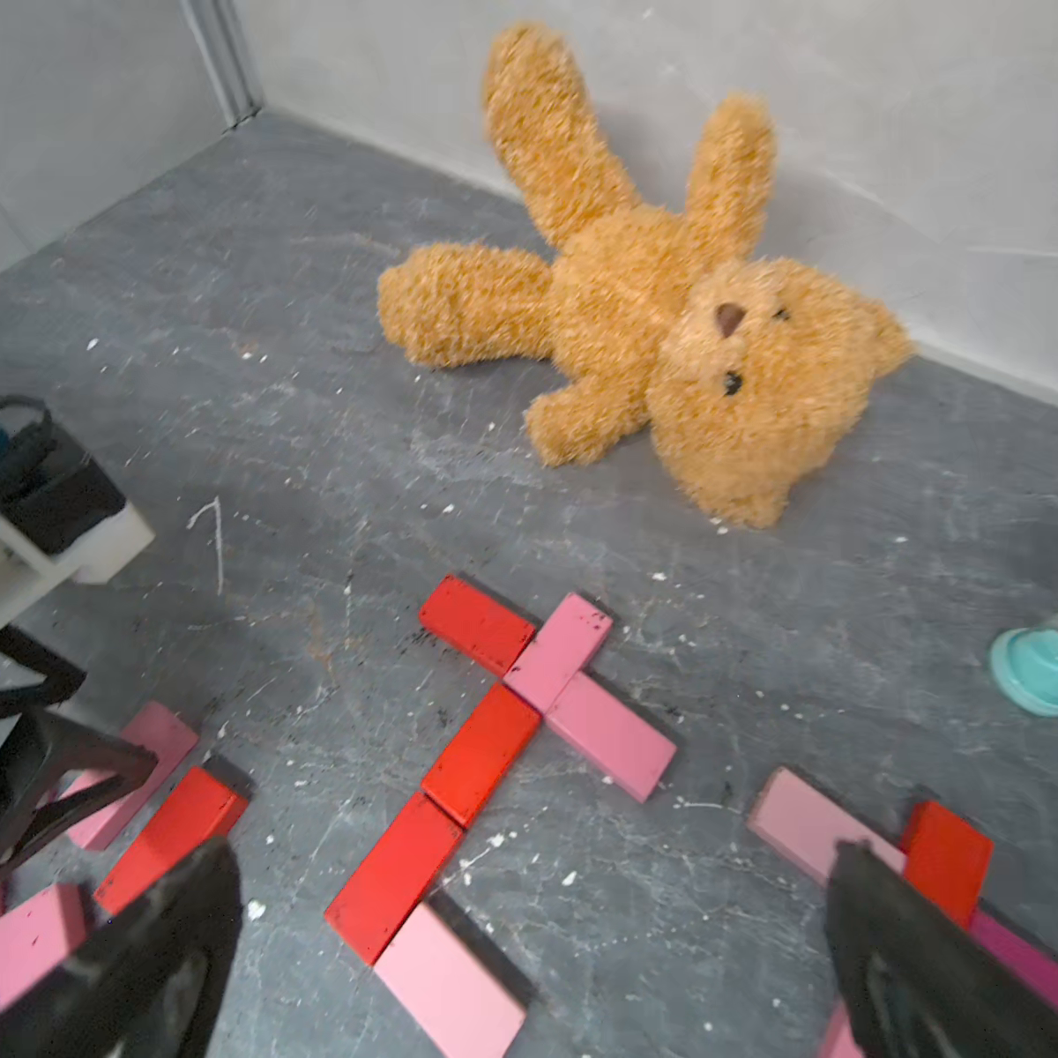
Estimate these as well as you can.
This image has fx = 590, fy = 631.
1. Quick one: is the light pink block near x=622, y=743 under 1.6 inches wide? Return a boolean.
True
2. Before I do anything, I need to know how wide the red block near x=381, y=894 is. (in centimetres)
3.0 centimetres
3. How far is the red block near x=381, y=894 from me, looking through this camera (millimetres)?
260 millimetres
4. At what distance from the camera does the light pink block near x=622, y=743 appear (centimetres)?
29.0 centimetres
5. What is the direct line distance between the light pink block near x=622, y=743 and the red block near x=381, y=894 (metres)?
0.125 metres
